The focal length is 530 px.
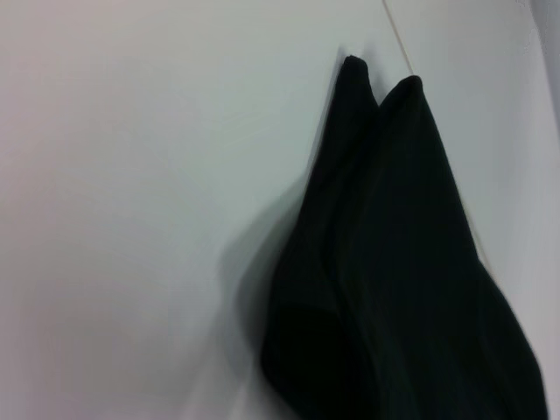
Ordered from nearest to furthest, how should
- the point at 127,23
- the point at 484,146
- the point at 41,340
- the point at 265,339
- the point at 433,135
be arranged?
the point at 41,340 → the point at 127,23 → the point at 265,339 → the point at 433,135 → the point at 484,146

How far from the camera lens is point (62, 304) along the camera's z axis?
5.22 inches

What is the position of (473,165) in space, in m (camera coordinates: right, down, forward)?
(0.174, -0.041, 0.468)

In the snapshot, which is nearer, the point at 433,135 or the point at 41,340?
the point at 41,340

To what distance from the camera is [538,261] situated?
719 mm

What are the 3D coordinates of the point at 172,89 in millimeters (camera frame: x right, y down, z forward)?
(-32, -39, 170)

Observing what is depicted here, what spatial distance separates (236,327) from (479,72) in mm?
426

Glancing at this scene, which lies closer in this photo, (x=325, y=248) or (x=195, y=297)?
(x=195, y=297)

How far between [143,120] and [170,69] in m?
0.022

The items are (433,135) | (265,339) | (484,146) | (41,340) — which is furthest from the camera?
(484,146)

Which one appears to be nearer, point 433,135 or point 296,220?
point 296,220

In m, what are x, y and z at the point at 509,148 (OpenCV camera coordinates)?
(0.266, -0.073, 0.607)

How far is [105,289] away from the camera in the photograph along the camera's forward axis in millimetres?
143

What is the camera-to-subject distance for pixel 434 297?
310 mm

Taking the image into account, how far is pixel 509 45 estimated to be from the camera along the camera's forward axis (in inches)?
25.84

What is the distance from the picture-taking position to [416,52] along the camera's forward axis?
365mm

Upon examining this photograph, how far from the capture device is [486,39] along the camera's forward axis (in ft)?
1.785

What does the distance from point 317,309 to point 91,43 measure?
0.121 m

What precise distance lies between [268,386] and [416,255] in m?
0.128

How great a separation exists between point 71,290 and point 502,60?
0.600 m

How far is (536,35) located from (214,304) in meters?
0.872

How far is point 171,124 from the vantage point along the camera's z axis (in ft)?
0.551

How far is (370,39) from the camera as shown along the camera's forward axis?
30.2cm
